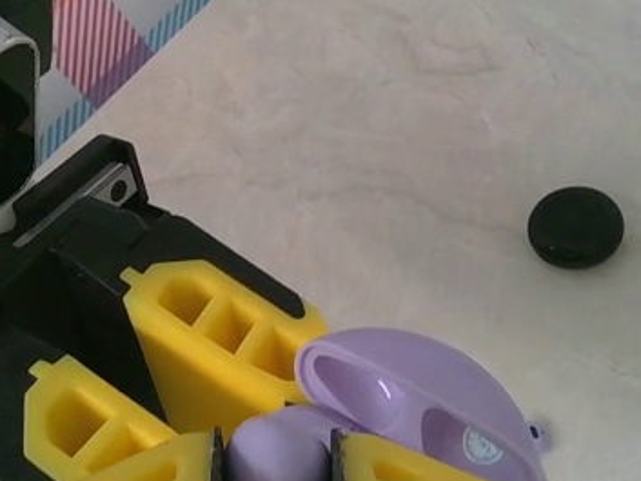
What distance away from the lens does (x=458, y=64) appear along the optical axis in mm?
519

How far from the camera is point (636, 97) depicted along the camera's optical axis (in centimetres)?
44.6

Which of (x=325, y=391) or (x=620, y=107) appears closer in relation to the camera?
(x=325, y=391)

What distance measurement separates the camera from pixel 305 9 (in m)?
0.625

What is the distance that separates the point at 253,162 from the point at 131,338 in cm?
40.5

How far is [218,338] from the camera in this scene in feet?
0.487

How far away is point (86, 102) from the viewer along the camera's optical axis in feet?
2.401

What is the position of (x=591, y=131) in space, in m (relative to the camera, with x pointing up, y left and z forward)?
(0.067, -0.165, 0.447)

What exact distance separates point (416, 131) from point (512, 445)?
0.397m

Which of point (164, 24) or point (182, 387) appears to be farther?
point (164, 24)

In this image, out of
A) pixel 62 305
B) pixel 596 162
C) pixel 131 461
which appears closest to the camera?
pixel 131 461

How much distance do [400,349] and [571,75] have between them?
1.301 feet

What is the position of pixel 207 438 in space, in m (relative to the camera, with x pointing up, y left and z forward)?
(-0.024, 0.014, 0.088)

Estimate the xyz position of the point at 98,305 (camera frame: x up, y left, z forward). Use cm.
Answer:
(-1.4, 4.9, 15.6)

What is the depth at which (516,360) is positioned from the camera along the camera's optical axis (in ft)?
1.285

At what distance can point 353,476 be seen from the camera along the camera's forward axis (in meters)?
0.078

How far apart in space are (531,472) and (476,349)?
0.287 metres

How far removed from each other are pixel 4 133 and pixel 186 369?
0.060 metres

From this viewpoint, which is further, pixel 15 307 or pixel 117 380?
pixel 117 380

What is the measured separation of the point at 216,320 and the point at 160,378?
0.072ft

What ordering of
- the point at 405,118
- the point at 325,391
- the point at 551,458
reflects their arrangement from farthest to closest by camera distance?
the point at 405,118 → the point at 551,458 → the point at 325,391

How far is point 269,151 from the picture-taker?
1.806 feet

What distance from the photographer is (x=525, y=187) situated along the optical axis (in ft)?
1.457
